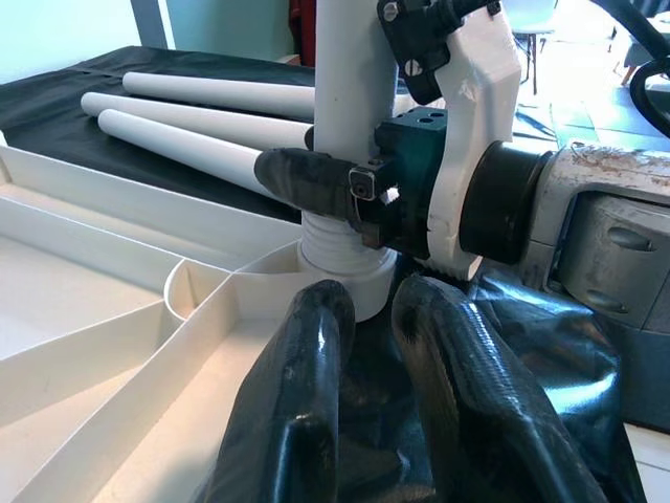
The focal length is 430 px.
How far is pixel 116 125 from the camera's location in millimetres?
385

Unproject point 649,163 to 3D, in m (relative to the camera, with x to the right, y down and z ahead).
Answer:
(0.099, -0.027, 0.133)

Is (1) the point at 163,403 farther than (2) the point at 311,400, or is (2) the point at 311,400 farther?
(1) the point at 163,403

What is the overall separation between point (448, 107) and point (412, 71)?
18 millimetres

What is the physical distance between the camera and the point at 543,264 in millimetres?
147

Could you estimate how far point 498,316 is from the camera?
0.803 ft

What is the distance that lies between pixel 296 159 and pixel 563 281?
0.11 m

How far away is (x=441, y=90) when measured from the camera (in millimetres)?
145

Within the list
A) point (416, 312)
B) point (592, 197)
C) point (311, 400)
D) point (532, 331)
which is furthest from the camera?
point (532, 331)

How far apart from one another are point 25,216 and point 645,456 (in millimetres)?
348

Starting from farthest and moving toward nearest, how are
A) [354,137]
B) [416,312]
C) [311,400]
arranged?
[354,137] → [416,312] → [311,400]

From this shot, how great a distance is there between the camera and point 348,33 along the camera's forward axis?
0.15 m

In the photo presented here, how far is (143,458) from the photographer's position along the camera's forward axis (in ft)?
0.54

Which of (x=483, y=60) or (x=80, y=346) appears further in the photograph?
(x=80, y=346)

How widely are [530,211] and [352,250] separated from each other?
8.8 cm

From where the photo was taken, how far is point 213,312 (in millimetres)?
201

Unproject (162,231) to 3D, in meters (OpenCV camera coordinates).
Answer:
(-0.120, -0.013, 0.285)

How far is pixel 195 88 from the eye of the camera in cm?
44.6

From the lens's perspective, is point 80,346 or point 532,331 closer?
point 80,346

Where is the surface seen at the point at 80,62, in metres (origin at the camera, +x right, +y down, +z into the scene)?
(-0.377, -0.273, 0.607)

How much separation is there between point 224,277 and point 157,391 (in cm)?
6.1

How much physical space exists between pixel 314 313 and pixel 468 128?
0.10m

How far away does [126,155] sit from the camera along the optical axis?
0.38 metres
